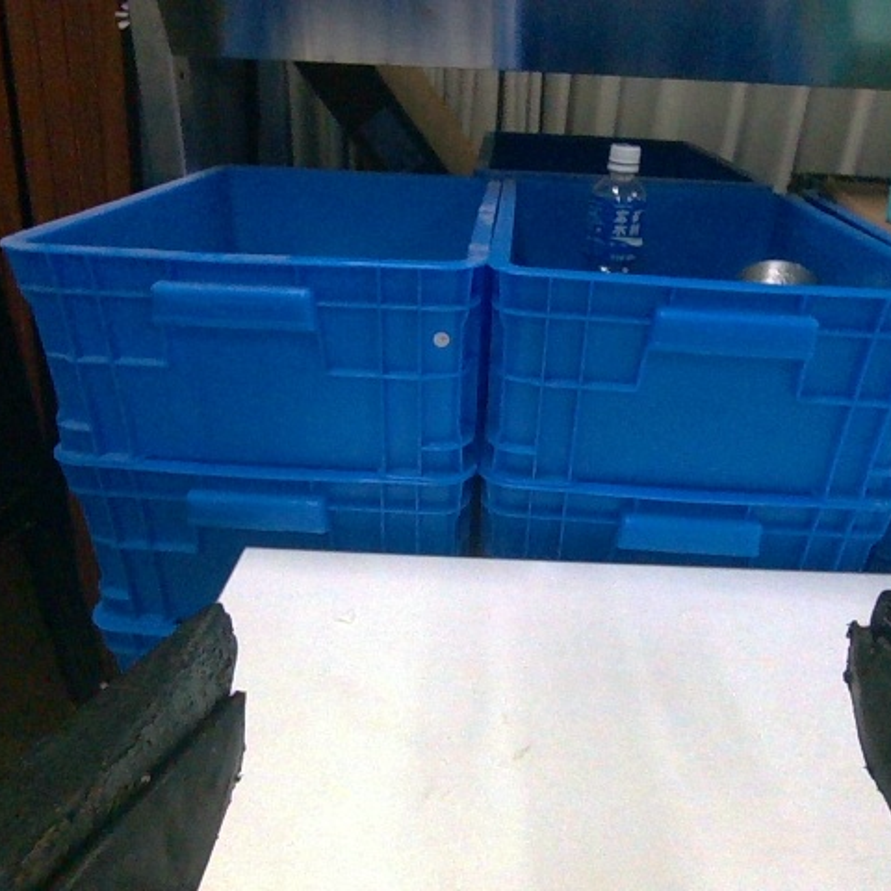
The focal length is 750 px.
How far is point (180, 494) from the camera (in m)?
0.554
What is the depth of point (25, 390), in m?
0.987
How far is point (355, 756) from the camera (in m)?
0.397
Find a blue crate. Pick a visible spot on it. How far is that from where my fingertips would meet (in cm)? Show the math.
Where the fingertips would meet: pixel (550, 633), depth ~ 10.0 cm
Blue crate: pixel (236, 314), depth ~ 47.4 cm
Forward = object depth - fingertip depth = 47.4 - 10.0 = 37.4 cm
Right of the fingertips ~ -16.6 cm
Down from the fingertips ~ -11.7 cm
Total distance = sqrt(forward**2 + right**2 + down**2) = sqrt(37.4**2 + (-16.6)**2 + (-11.7)**2) = 42.6 cm
